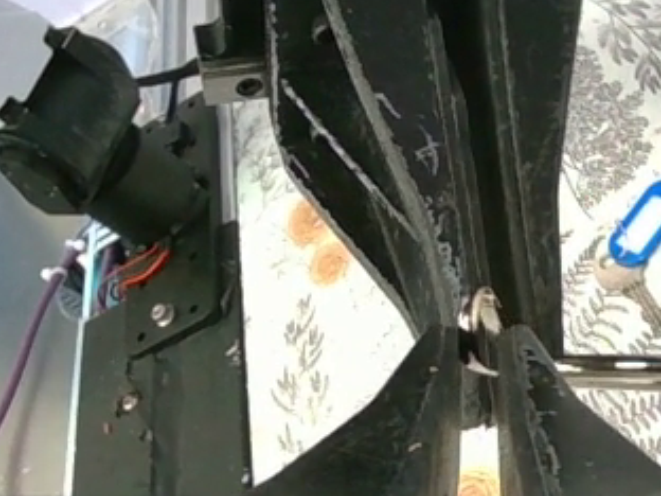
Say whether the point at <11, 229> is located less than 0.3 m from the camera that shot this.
no
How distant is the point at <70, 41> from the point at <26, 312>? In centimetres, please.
22.6 cm
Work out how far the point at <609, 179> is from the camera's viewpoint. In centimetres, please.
43.6 cm
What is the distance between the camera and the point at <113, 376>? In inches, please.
22.9 in
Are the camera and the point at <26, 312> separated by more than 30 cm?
yes
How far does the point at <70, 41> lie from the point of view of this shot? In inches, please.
20.8 in
